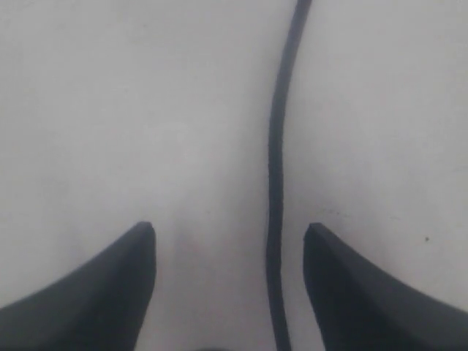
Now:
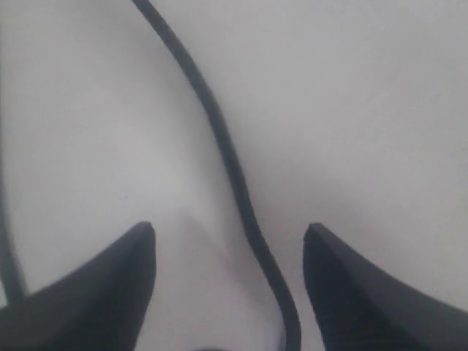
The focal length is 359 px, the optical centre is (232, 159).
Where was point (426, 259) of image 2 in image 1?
out of view
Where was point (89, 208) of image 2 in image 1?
[454, 124]
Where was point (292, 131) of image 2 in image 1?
out of view
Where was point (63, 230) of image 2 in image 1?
[422, 135]
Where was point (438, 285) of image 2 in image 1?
out of view
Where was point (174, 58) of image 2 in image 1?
out of view
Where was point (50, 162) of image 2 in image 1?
[426, 65]
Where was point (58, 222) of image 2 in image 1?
[419, 126]
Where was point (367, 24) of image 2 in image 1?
out of view
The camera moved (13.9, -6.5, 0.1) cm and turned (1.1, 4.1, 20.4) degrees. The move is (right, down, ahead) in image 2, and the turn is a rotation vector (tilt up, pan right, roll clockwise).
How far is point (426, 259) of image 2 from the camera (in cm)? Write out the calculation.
Same point in image 1: out of view, so can't triangulate
Depth ≈ 16.0 cm
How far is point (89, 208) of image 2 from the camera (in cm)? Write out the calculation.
Same point in image 1: (454, 124)
Lens distortion: small
Without the rotation = (454, 124) rotated by (-1.1, -4.1, -20.4) degrees = (396, 64)
Disparity in x = 396 - 89 = 307 px
Pixels from centre = 396 - 232 = 164 px
Depth = (focal length * move right - pixels from centre * move ahead) / disparity = (359 * 13.9 - 164 * 0.1) / 307 = (4990.1 - 16.4) / 307 = 4973.7 / 307 = 16.2 cm
